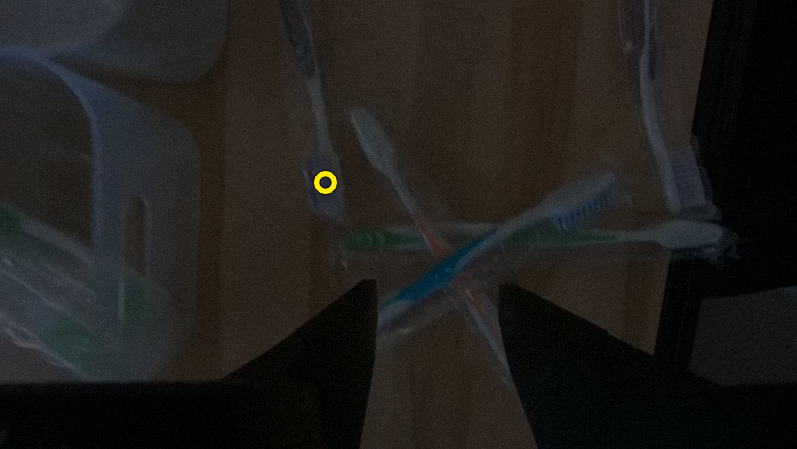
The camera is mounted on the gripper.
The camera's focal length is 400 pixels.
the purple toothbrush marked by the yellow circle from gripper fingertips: 0.107 m
